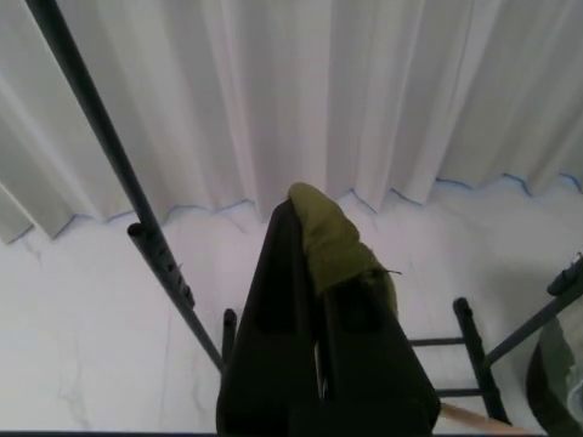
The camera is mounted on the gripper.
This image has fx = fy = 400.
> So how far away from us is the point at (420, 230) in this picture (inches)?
56 in, roughly.
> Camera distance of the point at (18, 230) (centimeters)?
About 141 cm.
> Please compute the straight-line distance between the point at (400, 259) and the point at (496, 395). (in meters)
It comes to 0.47 m.
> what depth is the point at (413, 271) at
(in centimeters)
133 cm.
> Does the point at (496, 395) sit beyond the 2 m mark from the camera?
nope
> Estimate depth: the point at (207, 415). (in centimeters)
Approximately 106 cm.
